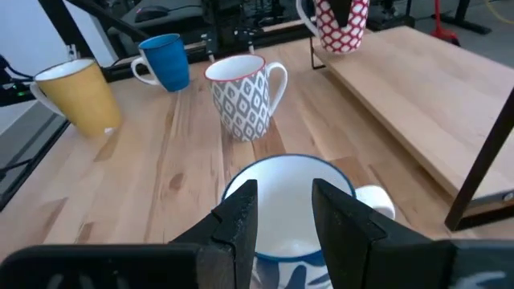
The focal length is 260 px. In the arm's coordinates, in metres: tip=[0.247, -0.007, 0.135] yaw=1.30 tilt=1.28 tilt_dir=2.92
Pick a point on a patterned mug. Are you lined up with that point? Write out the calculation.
Patterned mug: pixel (290, 267)
Going straight down, the gripper lands at: (296, 249)
Gap right in the image: about -0.004 m
Gap up in the image: about -0.007 m
Image right, in the arm's axes = (cos(yaw), sin(yaw)) = (cos(1.30), sin(1.30)) = (0.267, 0.964)
Image up, in the arm's axes = (-sin(yaw), cos(yaw)) = (-0.964, 0.267)
Move = gap right * image right + gap up * image up = -0.004 * (0.267, 0.964) + (-0.007) * (-0.964, 0.267) = (0.006, -0.006) m
Goal = tip + move = (0.247, -0.007) + (0.006, -0.006) = (0.253, -0.013) m
Length of the move = sqrt(0.006^2 + (-0.006)^2) = 0.008 m
Lined up (within 0.02 m)? 0.008 < 0.02, so yes
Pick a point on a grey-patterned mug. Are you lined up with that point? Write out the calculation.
Grey-patterned mug: pixel (243, 88)
Going straight down, the gripper lands at: (296, 249)
Gap right in the image: about -0.043 m
Gap up in the image: about 0.229 m
Image right, in the arm's axes = (cos(yaw), sin(yaw)) = (cos(1.30), sin(1.30)) = (0.267, 0.964)
Image up, in the arm's axes = (-sin(yaw), cos(yaw)) = (-0.964, 0.267)
Move = gap right * image right + gap up * image up = -0.043 * (0.267, 0.964) + 0.229 * (-0.964, 0.267) = (-0.232, 0.020) m
Goal = tip + move = (0.247, -0.007) + (-0.232, 0.020) = (0.015, 0.013) m
Length of the move = sqrt((-0.232)^2 + 0.020^2) = 0.233 m
Lined up (within 0.02 m)? 0.233 >= 0.02, so no
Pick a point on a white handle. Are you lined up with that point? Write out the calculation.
White handle: pixel (372, 195)
Going straight down, the gripper lands at: (296, 249)
Gap right in the image: about 0.052 m
Gap up in the image: about 0.037 m
Image right, in the arm's axes = (cos(yaw), sin(yaw)) = (cos(1.30), sin(1.30)) = (0.267, 0.964)
Image up, in the arm's axes = (-sin(yaw), cos(yaw)) = (-0.964, 0.267)
Move = gap right * image right + gap up * image up = 0.052 * (0.267, 0.964) + 0.037 * (-0.964, 0.267) = (-0.022, 0.060) m
Goal = tip + move = (0.247, -0.007) + (-0.022, 0.060) = (0.225, 0.053) m
Length of the move = sqrt((-0.022)^2 + 0.060^2) = 0.064 m
Lined up (within 0.02 m)? 0.064 >= 0.02, so no
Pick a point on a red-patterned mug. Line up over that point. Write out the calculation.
Red-patterned mug: pixel (341, 15)
Going straight down, the gripper lands at: (296, 249)
Gap right in the image: about 0.106 m
Gap up in the image: about 0.343 m
Image right, in the arm's axes = (cos(yaw), sin(yaw)) = (cos(1.30), sin(1.30)) = (0.267, 0.964)
Image up, in the arm's axes = (-sin(yaw), cos(yaw)) = (-0.964, 0.267)
Move = gap right * image right + gap up * image up = 0.106 * (0.267, 0.964) + 0.343 * (-0.964, 0.267) = (-0.302, 0.194) m
Goal = tip + move = (0.247, -0.007) + (-0.302, 0.194) = (-0.055, 0.187) m
Length of the move = sqrt((-0.302)^2 + 0.194^2) = 0.359 m
Lined up to begin with (within 0.02 m)? 0.359 >= 0.02, so no
